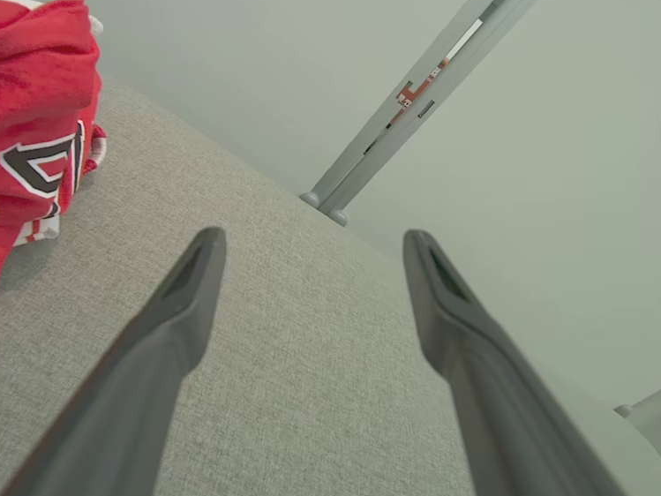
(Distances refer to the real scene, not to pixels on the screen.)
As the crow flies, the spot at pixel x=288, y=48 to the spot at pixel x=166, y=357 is 65.8 cm.
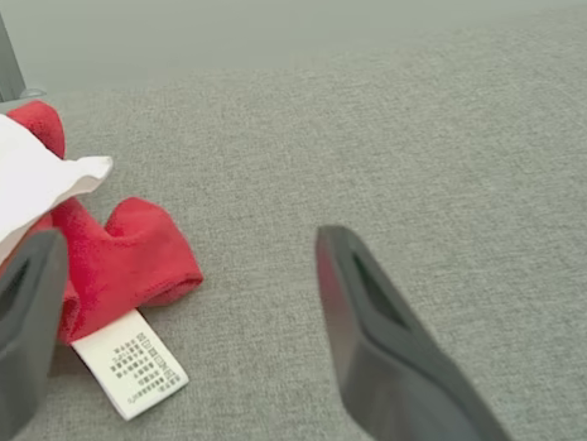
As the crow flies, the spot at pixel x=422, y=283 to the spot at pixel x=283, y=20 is 55.3 cm.
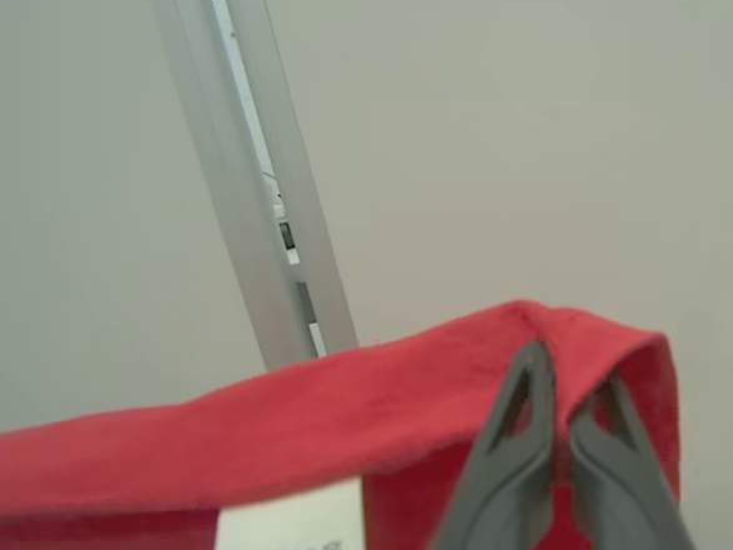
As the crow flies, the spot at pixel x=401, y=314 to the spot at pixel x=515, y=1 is 23.7 cm.
